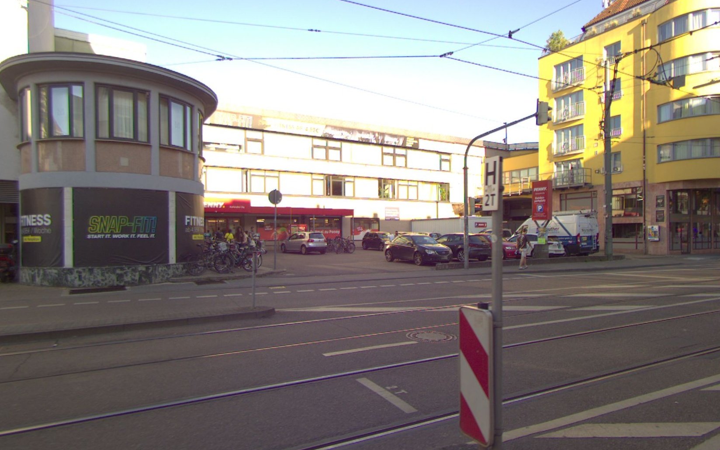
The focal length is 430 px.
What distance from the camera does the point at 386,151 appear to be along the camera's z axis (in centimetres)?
4101

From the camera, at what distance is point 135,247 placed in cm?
1350

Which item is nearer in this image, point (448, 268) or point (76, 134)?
point (76, 134)

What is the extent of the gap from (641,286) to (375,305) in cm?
784

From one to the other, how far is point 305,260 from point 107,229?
10046 millimetres

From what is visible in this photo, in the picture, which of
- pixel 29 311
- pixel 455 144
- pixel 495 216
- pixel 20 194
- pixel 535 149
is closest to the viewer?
pixel 495 216

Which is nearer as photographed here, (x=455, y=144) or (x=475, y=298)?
(x=475, y=298)

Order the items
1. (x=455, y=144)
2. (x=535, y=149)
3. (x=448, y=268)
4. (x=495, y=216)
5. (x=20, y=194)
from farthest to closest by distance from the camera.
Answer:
(x=455, y=144)
(x=535, y=149)
(x=448, y=268)
(x=20, y=194)
(x=495, y=216)

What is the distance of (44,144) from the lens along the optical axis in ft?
42.5

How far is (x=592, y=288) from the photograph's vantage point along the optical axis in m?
11.6

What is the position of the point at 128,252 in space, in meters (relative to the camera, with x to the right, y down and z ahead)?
(-7.30, 0.84, 13.38)

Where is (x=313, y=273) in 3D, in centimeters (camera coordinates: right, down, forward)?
(-176, 177, 1628)

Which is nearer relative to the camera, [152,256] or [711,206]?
[152,256]

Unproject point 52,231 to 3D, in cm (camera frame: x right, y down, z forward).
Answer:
(-931, 19, 1284)

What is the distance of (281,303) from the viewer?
9721 millimetres

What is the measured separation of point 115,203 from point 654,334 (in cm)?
1390

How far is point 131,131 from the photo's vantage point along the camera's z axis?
13.6m

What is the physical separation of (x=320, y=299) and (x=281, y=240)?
21.2 metres

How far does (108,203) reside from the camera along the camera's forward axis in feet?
43.0

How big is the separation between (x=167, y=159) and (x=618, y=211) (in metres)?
32.9

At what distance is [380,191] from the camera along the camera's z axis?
4031 centimetres

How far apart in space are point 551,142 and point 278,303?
1389 inches

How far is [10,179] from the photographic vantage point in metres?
15.7
